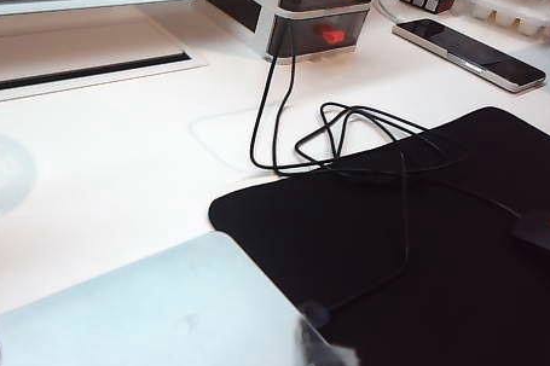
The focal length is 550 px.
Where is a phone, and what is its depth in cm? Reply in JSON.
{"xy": [479, 58], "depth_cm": 62.1}
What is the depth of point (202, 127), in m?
0.437
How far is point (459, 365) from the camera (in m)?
0.280
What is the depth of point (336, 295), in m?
0.305
